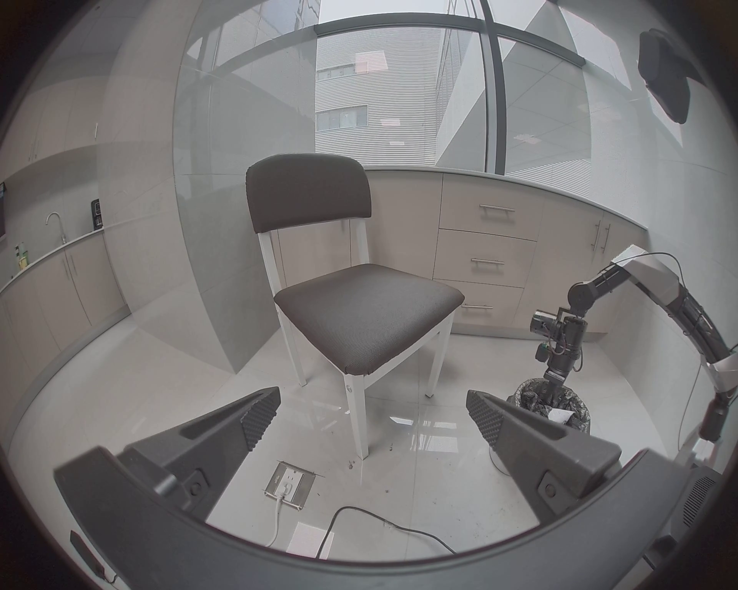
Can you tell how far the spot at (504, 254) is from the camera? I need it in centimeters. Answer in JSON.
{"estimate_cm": 74.4}
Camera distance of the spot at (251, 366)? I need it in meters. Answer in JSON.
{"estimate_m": 0.799}
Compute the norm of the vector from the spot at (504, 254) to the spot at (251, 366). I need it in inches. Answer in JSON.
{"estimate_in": 48.5}
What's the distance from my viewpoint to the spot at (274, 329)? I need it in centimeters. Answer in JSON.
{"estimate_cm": 102.7}
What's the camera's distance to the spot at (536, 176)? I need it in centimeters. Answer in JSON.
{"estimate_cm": 89.9}
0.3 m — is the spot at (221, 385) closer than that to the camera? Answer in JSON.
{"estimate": false}
